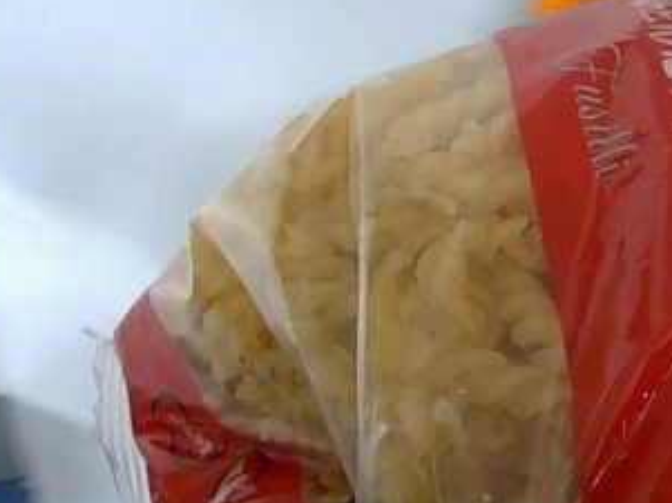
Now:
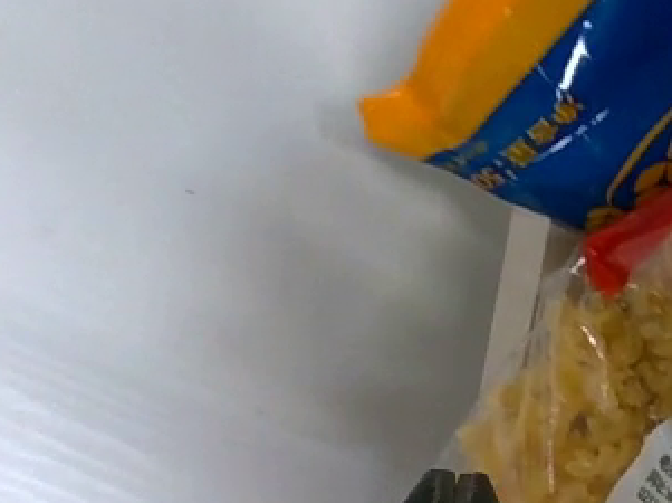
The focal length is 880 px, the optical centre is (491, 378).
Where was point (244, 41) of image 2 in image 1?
out of view
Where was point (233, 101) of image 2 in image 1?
[417, 24]
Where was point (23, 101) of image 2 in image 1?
[296, 21]
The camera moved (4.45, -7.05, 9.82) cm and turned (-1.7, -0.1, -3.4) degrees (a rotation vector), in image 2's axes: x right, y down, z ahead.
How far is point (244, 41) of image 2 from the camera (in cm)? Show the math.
Same point in image 1: out of view, so can't triangulate
Depth by eye ~ 20.9 cm
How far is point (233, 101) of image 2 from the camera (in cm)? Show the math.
Same point in image 1: (417, 24)
Lens distortion: small
Corrected for the turn = (417, 24) rotated by (1.7, 0.1, 3.4) degrees = (440, -10)
Disparity in x = 440 - 233 = 207 px
Pixels from centre = 440 - 491 = -51 px
Depth = (focal length * move right - pixels from centre * move ahead) / disparity = (880 * 4.45 - (-51) * 9.82) / 207 = (3916 - (-500.82)) / 207 = 4416.82 / 207 = 21.3 cm
